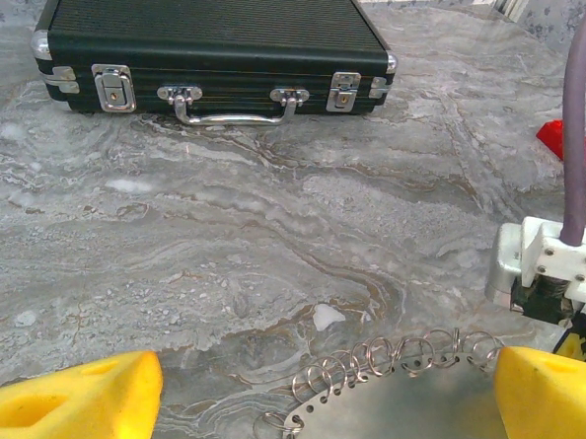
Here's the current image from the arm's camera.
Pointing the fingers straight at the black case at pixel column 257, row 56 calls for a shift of 6 centimetres left and 6 centimetres up.
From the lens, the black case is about 32 centimetres away.
